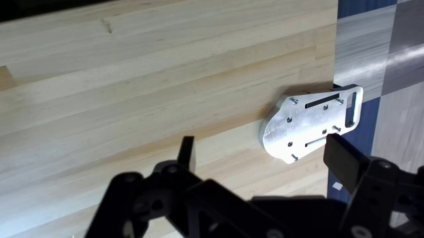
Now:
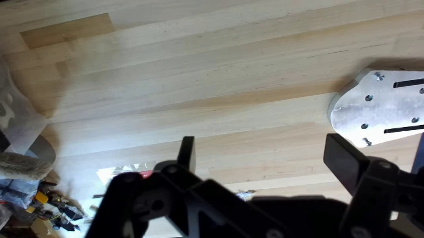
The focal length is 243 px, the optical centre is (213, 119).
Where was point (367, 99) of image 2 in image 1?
[288, 121]
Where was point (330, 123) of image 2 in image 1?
[262, 146]
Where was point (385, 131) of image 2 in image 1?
[305, 145]
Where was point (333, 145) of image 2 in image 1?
on the gripper
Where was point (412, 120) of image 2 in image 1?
[323, 132]
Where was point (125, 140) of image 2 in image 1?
[42, 214]
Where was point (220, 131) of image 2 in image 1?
hidden
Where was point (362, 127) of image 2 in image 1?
[288, 145]
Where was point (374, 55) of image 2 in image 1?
[286, 83]
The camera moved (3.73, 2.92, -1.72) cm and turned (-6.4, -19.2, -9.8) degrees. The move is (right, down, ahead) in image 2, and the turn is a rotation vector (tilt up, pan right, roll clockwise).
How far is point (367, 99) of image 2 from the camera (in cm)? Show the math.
Same point in image 1: (288, 121)
Lens distortion: small
With the camera's turn undone = (288, 121) rotated by (6.4, 19.2, 9.8) degrees = (393, 115)
Shift in x = 393 - 367 = 26 px
Pixels from centre = 393 - 213 = 180 px
Depth = (focal length * move right - pixels from centre * move ahead) / shift = (243 * 3.73 - 180 * (-1.72)) / 26 = (906.39 - (-309.6)) / 26 = 1215.99 / 26 = 46.8 cm
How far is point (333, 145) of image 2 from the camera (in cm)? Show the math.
Same point in image 1: it moves with the camera, so can't triangulate
Estimated depth ≈ 15.0 cm
